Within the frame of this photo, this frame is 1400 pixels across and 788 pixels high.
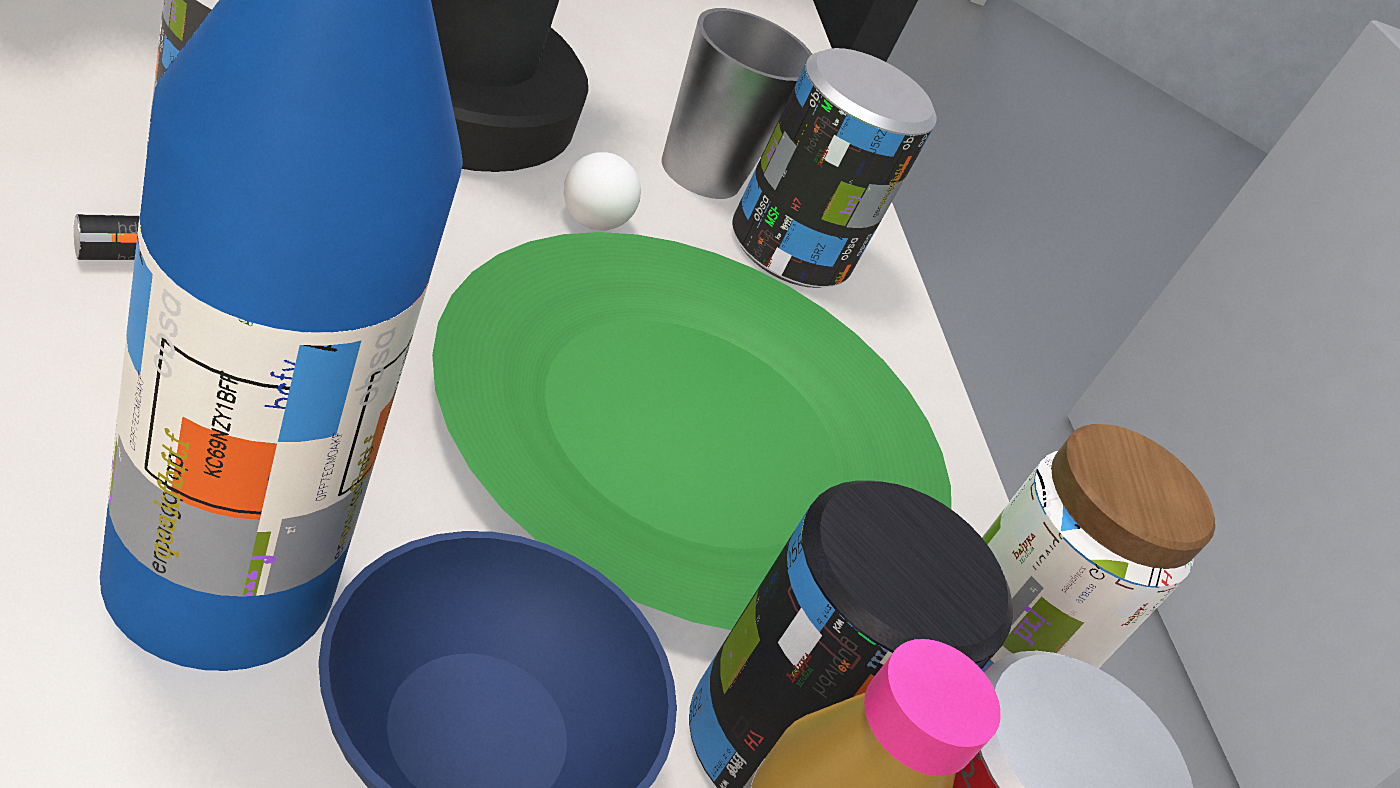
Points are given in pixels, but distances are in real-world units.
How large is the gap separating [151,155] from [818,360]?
1.264 ft

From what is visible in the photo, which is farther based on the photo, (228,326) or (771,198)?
(771,198)

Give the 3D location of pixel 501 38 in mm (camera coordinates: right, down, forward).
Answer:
(-100, -180, 651)

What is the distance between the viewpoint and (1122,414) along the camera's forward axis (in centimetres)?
218.0

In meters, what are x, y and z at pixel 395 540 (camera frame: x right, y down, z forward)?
(-0.113, 0.055, 0.480)

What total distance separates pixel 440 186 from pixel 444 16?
35.2 centimetres

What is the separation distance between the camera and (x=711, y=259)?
66.4 cm

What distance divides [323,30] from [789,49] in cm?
47.4

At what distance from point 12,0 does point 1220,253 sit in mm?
1813

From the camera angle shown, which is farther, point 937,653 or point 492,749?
point 492,749

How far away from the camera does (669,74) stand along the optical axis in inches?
32.68

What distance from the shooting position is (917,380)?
2.237 ft

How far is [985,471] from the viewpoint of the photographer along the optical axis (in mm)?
646

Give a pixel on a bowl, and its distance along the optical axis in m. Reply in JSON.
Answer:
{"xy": [494, 670], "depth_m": 0.450}

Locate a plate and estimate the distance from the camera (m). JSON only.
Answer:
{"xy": [666, 411], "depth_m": 0.583}

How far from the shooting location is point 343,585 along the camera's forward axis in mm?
457

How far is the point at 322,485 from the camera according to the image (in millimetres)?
372

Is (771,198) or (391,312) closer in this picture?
(391,312)

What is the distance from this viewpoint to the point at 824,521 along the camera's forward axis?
40.6 cm
